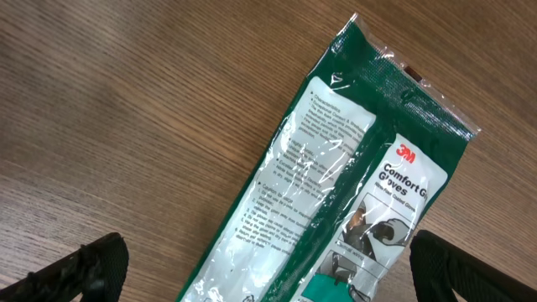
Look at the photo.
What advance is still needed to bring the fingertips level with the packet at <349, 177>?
around 8.9 centimetres

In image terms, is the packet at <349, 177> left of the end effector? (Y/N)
N

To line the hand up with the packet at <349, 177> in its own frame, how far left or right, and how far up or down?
5.5 centimetres right, 2.5 centimetres down

